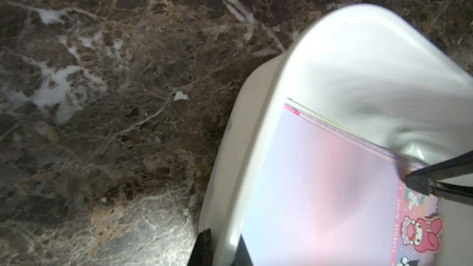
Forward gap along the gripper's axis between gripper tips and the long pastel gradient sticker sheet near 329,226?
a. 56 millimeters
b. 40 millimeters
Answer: b.
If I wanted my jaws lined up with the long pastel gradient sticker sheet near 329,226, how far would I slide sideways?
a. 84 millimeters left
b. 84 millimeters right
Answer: b.
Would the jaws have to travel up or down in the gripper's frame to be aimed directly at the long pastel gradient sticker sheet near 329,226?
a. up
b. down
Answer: b.
